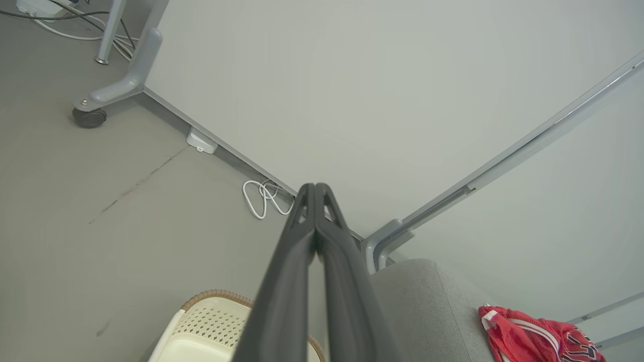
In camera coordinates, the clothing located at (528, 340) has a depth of 17.8 in.
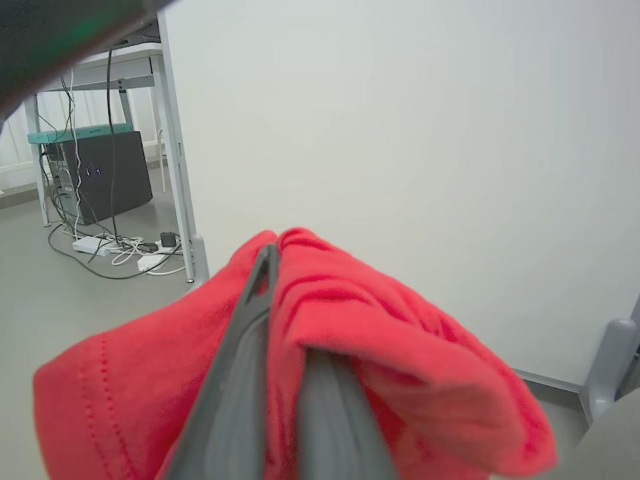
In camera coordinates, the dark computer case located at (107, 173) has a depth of 68.3 in.
